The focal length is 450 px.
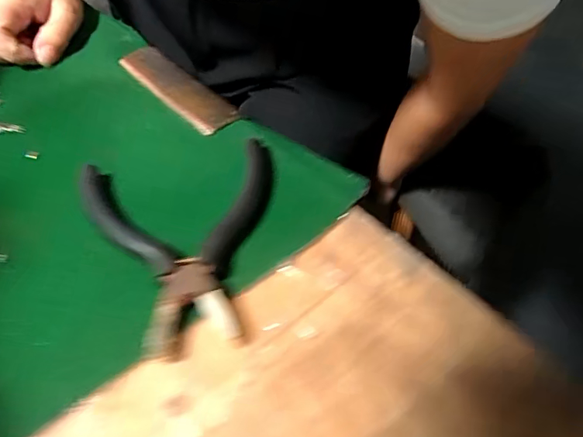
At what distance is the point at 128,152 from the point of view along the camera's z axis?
0.903 feet

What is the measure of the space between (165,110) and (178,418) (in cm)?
20.3

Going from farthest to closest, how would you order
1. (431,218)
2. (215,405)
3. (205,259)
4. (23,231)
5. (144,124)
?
(431,218) > (144,124) > (23,231) > (205,259) > (215,405)

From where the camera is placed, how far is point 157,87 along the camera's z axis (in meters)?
0.317

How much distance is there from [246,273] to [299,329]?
0.130 feet

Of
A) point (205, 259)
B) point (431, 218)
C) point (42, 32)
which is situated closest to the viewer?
point (205, 259)

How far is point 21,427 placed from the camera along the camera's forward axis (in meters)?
0.179

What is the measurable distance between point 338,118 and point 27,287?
31.2 centimetres

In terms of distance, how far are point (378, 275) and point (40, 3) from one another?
0.322 m

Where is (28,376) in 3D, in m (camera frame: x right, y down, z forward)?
(-0.113, 0.068, 0.192)

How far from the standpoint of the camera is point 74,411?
7.13 inches

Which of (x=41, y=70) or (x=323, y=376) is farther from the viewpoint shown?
(x=41, y=70)

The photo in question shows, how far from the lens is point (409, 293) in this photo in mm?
219

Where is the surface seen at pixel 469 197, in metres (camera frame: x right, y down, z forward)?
(0.226, -0.026, 0.568)

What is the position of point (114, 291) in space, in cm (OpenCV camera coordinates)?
(-8.4, 3.5, 21.3)

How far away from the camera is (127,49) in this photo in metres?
0.348

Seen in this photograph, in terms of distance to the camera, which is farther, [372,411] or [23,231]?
[23,231]

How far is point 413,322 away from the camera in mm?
209

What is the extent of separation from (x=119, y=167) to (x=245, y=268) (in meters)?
0.105

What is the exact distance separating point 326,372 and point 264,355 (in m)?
0.028

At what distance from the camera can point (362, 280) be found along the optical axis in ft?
0.737

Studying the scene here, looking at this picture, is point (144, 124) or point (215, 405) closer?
point (215, 405)

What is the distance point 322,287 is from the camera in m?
0.222
